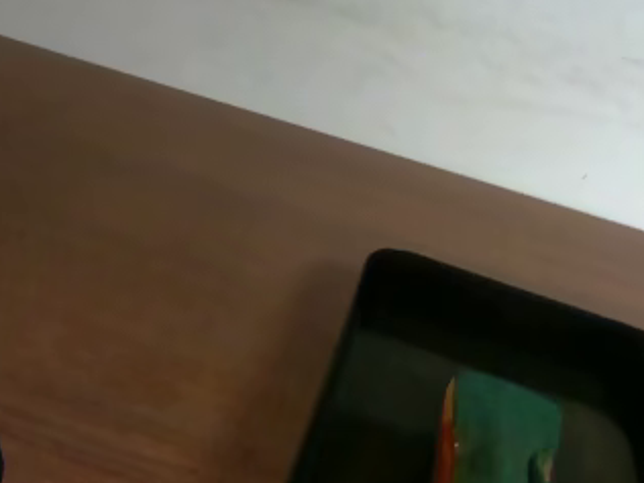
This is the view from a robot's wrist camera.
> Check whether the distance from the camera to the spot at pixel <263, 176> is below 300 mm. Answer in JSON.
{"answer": false}
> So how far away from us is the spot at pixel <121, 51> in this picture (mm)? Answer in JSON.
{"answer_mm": 663}
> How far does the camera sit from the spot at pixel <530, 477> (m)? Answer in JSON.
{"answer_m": 0.297}
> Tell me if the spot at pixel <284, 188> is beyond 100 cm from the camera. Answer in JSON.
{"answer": false}
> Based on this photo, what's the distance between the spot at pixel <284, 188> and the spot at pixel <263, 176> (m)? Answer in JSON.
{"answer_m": 0.022}
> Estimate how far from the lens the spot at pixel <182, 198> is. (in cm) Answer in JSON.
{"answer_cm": 49.0}
